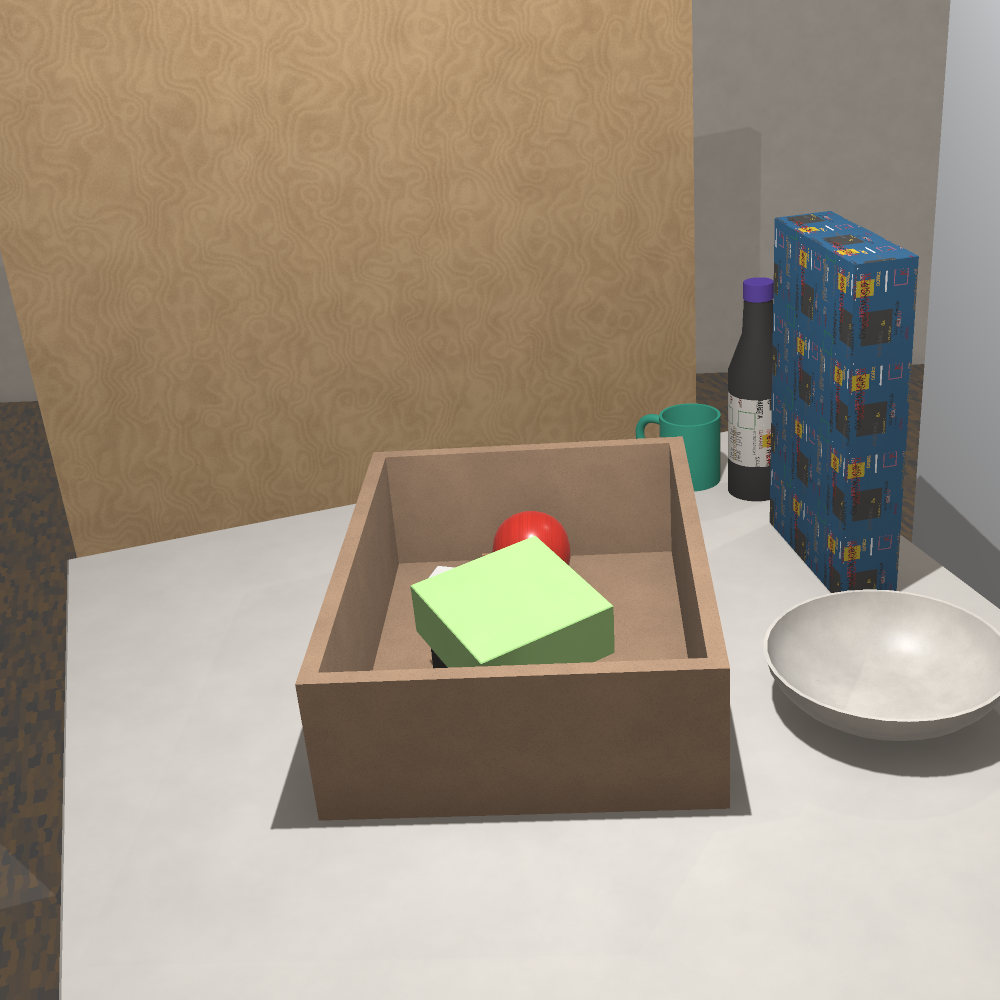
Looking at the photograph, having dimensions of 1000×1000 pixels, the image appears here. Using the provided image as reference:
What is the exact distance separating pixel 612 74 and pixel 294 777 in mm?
941

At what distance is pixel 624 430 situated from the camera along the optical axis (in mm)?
1720

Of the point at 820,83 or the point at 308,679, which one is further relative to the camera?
the point at 820,83

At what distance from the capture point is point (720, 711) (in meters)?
0.89

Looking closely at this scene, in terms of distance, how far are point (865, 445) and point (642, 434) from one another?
0.37m

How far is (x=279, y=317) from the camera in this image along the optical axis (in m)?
1.52

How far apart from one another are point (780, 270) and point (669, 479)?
0.22 meters

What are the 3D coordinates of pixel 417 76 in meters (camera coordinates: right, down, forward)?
(-0.094, -0.482, 1.457)

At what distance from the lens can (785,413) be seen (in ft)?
4.01

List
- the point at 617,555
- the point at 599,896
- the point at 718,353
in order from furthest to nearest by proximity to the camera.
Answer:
1. the point at 718,353
2. the point at 617,555
3. the point at 599,896

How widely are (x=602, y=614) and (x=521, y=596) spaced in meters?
0.06

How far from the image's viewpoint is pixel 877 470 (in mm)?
1109

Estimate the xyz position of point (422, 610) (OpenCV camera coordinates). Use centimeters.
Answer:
(-6.0, 8.6, 99.2)

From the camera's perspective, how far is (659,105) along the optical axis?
5.096 feet

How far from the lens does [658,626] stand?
114.4cm

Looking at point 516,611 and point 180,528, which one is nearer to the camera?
point 516,611

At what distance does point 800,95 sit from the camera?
3.81 metres
